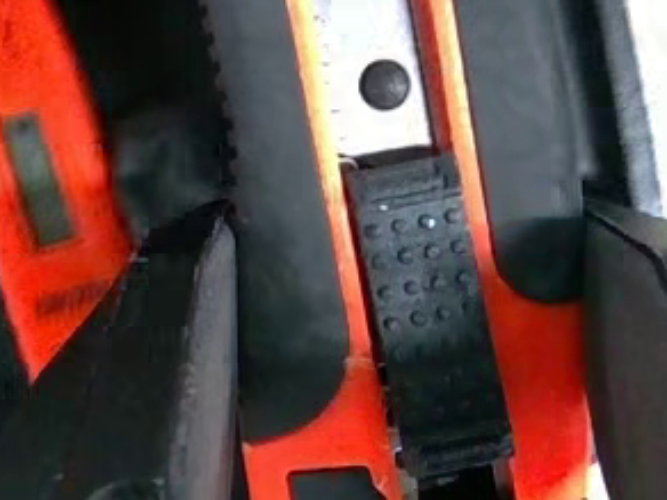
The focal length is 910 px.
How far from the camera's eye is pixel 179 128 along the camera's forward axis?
105mm

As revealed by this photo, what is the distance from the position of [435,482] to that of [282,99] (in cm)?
4.6

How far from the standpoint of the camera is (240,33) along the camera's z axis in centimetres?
9.6

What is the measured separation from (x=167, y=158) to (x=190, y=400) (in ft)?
0.142

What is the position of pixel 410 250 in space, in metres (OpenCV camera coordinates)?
(0.008, 0.000, 0.097)

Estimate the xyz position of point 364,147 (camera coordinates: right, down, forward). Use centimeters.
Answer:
(0.3, -1.1, 9.7)

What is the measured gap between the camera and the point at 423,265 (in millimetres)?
97

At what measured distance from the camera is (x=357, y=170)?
0.097 metres

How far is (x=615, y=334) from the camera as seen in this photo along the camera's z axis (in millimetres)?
89

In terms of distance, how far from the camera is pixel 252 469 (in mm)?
102

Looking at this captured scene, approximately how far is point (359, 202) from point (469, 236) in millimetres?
12

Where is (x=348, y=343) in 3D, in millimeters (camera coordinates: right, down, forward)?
(2, 10, 98)

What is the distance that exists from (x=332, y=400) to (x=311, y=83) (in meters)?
0.034

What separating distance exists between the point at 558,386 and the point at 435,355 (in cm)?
1.4

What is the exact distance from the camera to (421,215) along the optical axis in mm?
96

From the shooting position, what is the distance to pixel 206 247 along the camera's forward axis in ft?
0.306

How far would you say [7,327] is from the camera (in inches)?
4.40

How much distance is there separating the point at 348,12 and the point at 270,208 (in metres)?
0.023
